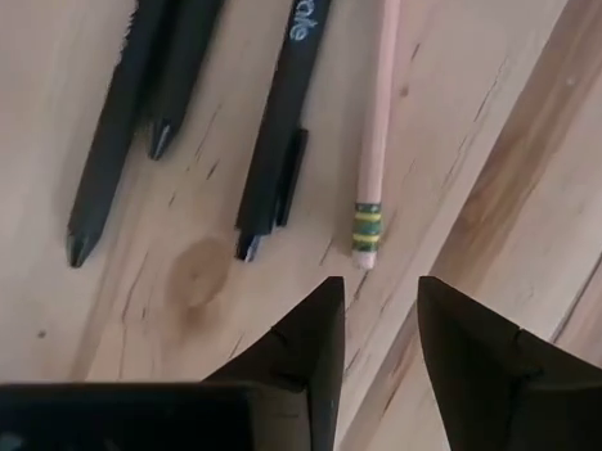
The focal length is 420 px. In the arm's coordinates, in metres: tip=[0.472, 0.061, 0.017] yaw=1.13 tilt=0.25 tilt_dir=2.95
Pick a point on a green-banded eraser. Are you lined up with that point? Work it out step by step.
Green-banded eraser: at (367, 229)
Spot straight below the gripper: (383, 268)
Offset right in the picture ~ -0.005 m
Offset up in the picture ~ 0.013 m
Picture right, in the arm's axes = (cos(yaw), sin(yaw)) = (cos(1.13), sin(1.13)) = (0.427, 0.904)
Picture up, in the arm's axes = (-sin(yaw), cos(yaw)) = (-0.904, 0.427)
Move = offset right * picture right + offset up * picture up = -0.005 * (0.427, 0.904) + 0.013 * (-0.904, 0.427) = (-0.014, 0.001) m
Target = tip + move = (0.472, 0.061) + (-0.014, 0.001) = (0.458, 0.062) m
Length of the move = sqrt((-0.014)**2 + 0.001**2) = 0.014 m
Lined up (within 0.02 m)? 0.014 < 0.02, so yes
